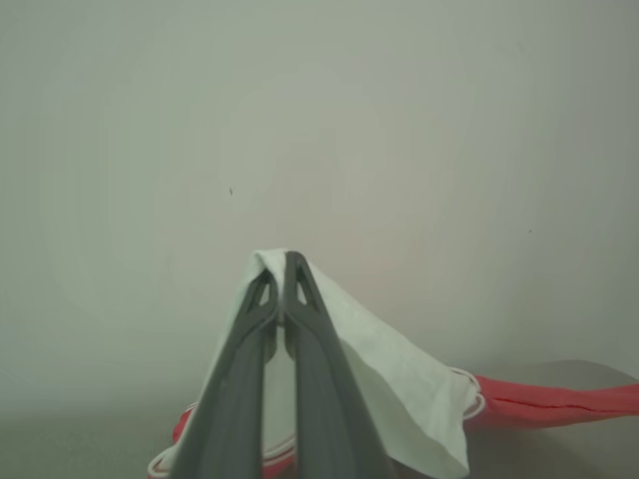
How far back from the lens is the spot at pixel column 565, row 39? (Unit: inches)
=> approx. 22.8 in
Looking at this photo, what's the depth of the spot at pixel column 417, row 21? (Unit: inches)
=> approx. 19.1 in
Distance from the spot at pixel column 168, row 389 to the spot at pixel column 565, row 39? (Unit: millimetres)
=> approx. 865 mm
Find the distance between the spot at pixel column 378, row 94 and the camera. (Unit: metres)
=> approx. 0.492 m
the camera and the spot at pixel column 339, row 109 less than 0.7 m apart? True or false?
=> true
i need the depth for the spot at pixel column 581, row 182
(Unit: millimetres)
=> approx. 671 mm
